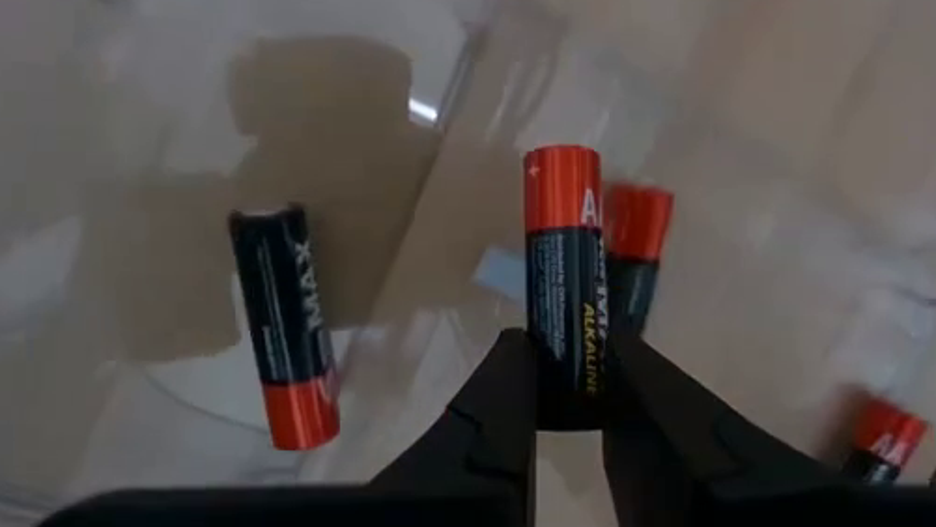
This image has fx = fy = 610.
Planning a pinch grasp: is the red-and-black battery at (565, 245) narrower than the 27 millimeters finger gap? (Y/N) Y
